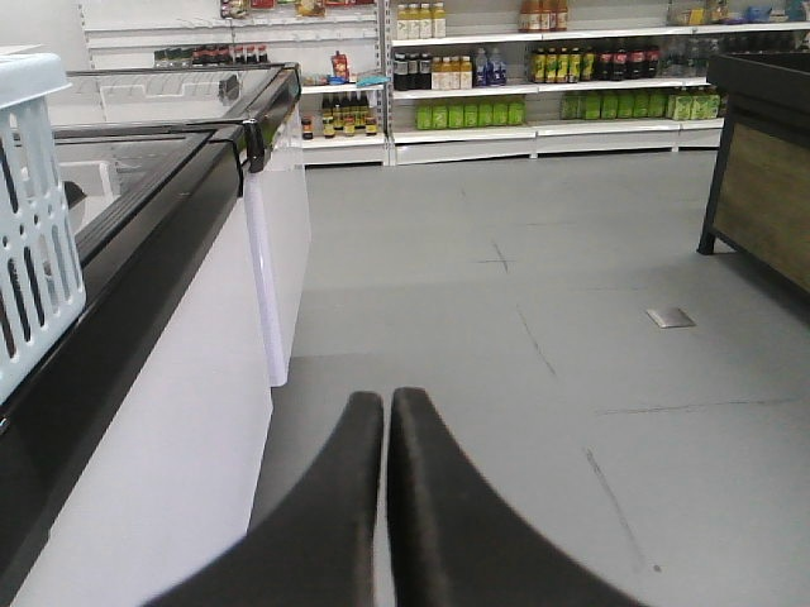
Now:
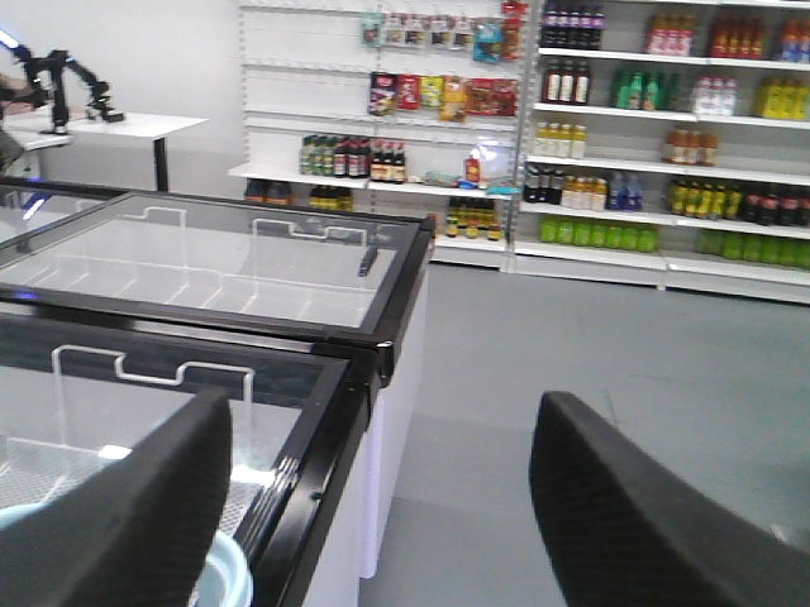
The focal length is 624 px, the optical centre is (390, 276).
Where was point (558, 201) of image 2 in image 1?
[429, 86]
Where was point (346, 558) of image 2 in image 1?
[244, 326]
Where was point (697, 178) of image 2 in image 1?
[553, 43]
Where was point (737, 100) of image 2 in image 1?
out of view
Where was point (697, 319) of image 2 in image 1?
[570, 175]
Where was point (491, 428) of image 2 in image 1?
[392, 286]
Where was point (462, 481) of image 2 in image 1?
[370, 331]
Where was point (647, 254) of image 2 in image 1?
[517, 127]
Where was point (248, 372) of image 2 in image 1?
[102, 162]
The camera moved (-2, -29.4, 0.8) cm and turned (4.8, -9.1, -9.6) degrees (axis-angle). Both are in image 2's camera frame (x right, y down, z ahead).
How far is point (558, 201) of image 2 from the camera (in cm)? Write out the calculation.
Match in image 1: (429, 86)
Lens distortion: small
With the camera's turn undone = (429, 86) rotated by (-4.8, 9.1, 9.6) degrees = (555, 155)
Disparity in y = 155 - 201 = -46 px
Pixels from centre = 155 - 276 = -121 px
Depth = (focal length * move down - pixels from centre * move ahead) / disparity = (624 * (-29.4) - (-121) * 0.8) / (-46) = (-18345.6 - (-96.8)) / (-46) = -18248.8 / (-46) = 396.7 cm
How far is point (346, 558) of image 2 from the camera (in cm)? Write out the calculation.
Match in image 1: (244, 326)
Lens distortion: small
With the camera's turn undone = (244, 326) rotated by (-4.8, 9.1, 9.6) degrees = (334, 360)
Disparity in y = 360 - 558 = -198 px
Pixels from centre = 360 - 276 = 84 px
Depth = (focal length * move down - pixels from centre * move ahead) / disparity = (624 * (-29.4) - 84 * 0.8) / (-198) = (-18345.6 - 67.2) / (-198) = -18412.8 / (-198) = 93.0 cm
